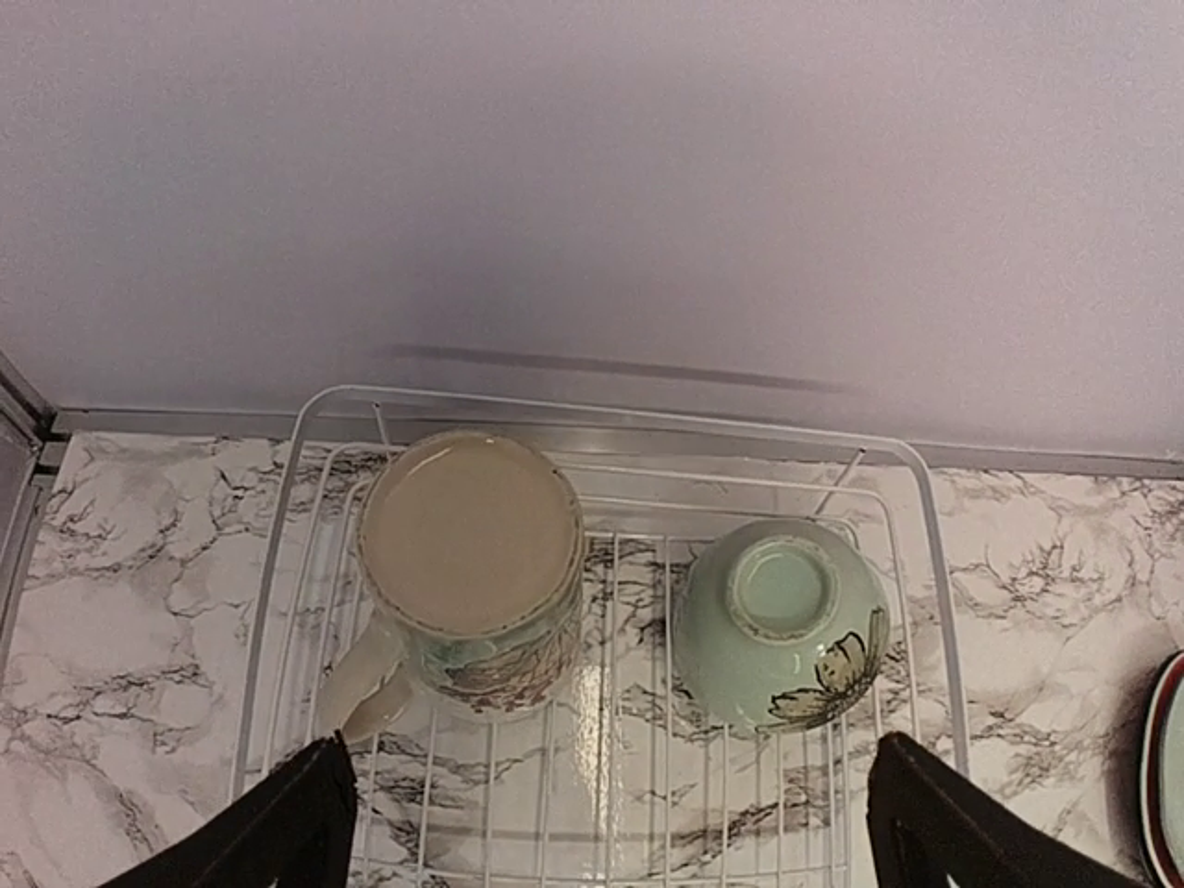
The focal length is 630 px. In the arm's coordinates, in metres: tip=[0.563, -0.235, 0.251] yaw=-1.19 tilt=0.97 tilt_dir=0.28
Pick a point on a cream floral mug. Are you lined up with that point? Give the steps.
Cream floral mug: at (470, 528)
Where the gripper would land, going straight down: (552, 785)
Gap right in the picture ≈ -0.033 m
Gap up in the picture ≈ 0.078 m
Picture right, in the arm's axes = (cos(yaw), sin(yaw)) = (cos(-1.19), sin(-1.19)) = (0.372, -0.928)
Picture up, in the arm's axes = (-sin(yaw), cos(yaw)) = (0.928, 0.372)
Move = gap right · picture right + gap up · picture up = -0.033 · (0.372, -0.928) + 0.078 · (0.928, 0.372) = (0.060, 0.060) m
Goal = tip + move = (0.563, -0.235) + (0.060, 0.060) = (0.623, -0.175) m
Length of the move = √(0.060² + 0.060²) = 0.085 m
Lined up (within 0.02 m)? 0.085 ≥ 0.02, so no
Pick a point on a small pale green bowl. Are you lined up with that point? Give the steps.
Small pale green bowl: at (783, 609)
Where the gripper would land, going straight down: (552, 785)
Gap right in the picture ≈ 0.098 m
Gap up in the picture ≈ 0.074 m
Picture right, in the arm's axes = (cos(yaw), sin(yaw)) = (cos(-1.19), sin(-1.19)) = (0.372, -0.928)
Picture up, in the arm's axes = (-sin(yaw), cos(yaw)) = (0.928, 0.372)
Move = gap right · picture right + gap up · picture up = 0.098 · (0.372, -0.928) + 0.074 · (0.928, 0.372) = (0.105, -0.063) m
Goal = tip + move = (0.563, -0.235) + (0.105, -0.063) = (0.668, -0.298) m
Length of the move = √(0.105² + (-0.063)²) = 0.122 m
Lined up (within 0.02 m)? 0.122 ≥ 0.02, so no
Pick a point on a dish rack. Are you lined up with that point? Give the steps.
Dish rack: at (611, 787)
Where the gripper would land, going straight down: (552, 785)
Gap right in the picture ≈ 0.032 m
Gap up in the picture ≈ -0.001 m
Picture right, in the arm's axes = (cos(yaw), sin(yaw)) = (cos(-1.19), sin(-1.19)) = (0.372, -0.928)
Picture up, in the arm's axes = (-sin(yaw), cos(yaw)) = (0.928, 0.372)
Move = gap right · picture right + gap up · picture up = 0.032 · (0.372, -0.928) + (-0.001) · (0.928, 0.372) = (0.011, -0.030) m
Goal = tip + move = (0.563, -0.235) + (0.011, -0.030) = (0.574, -0.265) m
Length of the move = √(0.011² + (-0.030)²) = 0.032 m
Lined up (within 0.02 m)? 0.032 ≥ 0.02, so no
